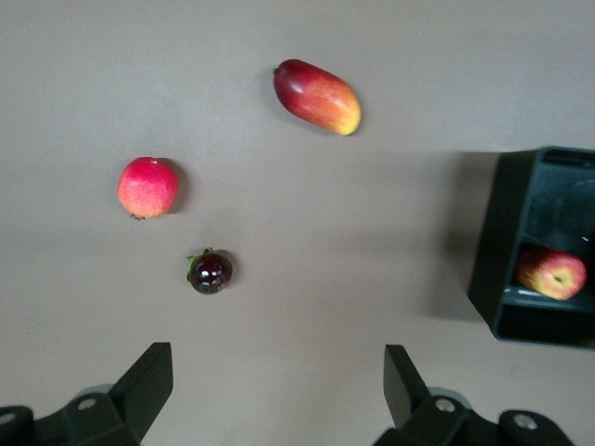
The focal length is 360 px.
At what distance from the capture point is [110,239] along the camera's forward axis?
1.777 feet

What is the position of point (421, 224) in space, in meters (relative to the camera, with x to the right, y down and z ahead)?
(0.176, -0.004, 0.522)

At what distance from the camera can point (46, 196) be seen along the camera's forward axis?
52.8 cm

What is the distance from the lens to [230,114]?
49.2 centimetres

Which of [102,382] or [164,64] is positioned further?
[102,382]

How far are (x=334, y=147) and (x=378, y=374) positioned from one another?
14.56 inches

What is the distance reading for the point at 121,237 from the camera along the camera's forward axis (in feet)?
1.772

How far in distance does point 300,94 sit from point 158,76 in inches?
8.01

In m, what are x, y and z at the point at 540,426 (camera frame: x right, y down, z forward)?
(0.062, 0.052, 0.093)

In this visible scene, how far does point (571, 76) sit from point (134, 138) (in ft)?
1.950

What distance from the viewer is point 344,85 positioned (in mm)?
441

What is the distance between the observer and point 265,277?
1.799ft

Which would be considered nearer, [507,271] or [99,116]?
[507,271]

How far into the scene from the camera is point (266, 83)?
0.481 metres

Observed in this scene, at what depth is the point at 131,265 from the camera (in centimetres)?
55.1

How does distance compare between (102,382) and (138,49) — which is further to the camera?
(102,382)

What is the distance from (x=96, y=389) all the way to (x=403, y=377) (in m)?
0.100

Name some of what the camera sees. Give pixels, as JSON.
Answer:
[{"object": "box", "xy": [521, 232]}]
